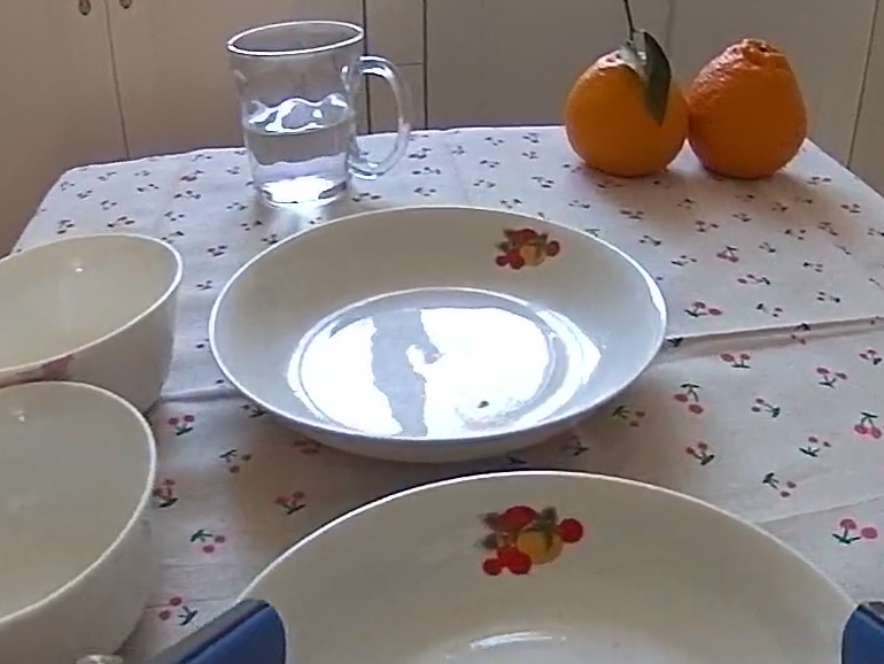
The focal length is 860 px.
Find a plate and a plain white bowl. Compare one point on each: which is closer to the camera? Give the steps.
Plate: pixel (418, 332), depth ≈ 37.0 cm
Plain white bowl: pixel (74, 306), depth ≈ 32.1 cm
Depths: 32.1 < 37.0
Closer to the camera: plain white bowl
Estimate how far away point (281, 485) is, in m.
0.290
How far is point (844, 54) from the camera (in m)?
1.307
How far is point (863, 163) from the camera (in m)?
1.405
